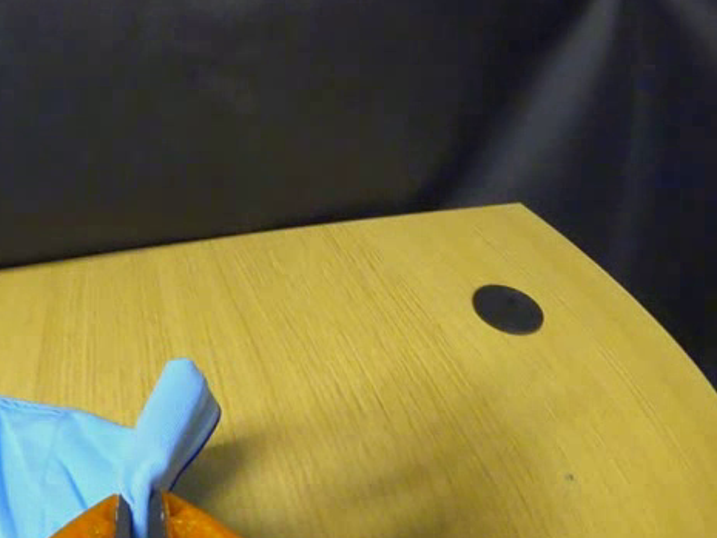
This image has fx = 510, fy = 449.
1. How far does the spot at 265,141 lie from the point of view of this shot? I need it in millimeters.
344 millimeters.
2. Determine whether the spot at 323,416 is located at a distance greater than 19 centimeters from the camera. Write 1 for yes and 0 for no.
1
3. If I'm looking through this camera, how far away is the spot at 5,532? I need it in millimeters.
142 millimeters.
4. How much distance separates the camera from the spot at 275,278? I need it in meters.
0.341 meters.
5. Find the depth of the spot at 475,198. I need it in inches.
20.1 inches.
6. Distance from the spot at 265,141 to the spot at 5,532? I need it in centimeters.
32.1 centimeters.
